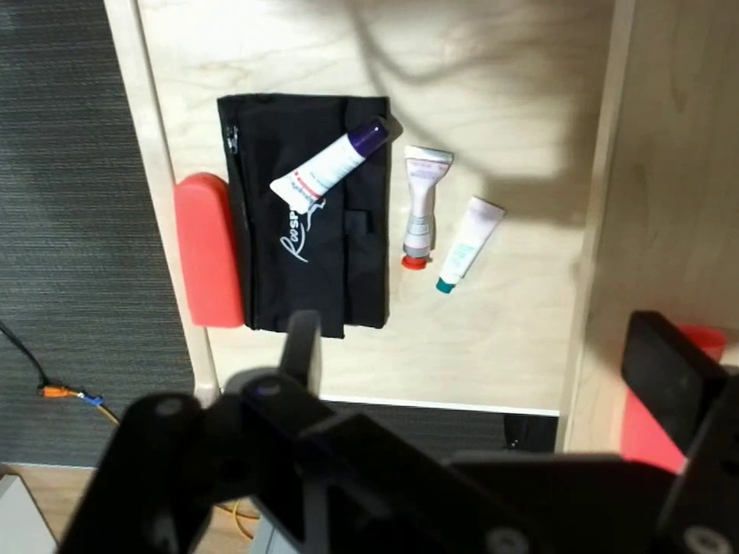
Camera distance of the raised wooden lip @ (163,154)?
375 millimetres.

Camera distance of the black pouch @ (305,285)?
392 millimetres.

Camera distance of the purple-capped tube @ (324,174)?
343 millimetres.

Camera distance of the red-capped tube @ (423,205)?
356 millimetres.

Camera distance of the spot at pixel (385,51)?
326 millimetres.

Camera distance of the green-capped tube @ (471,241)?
372 millimetres.

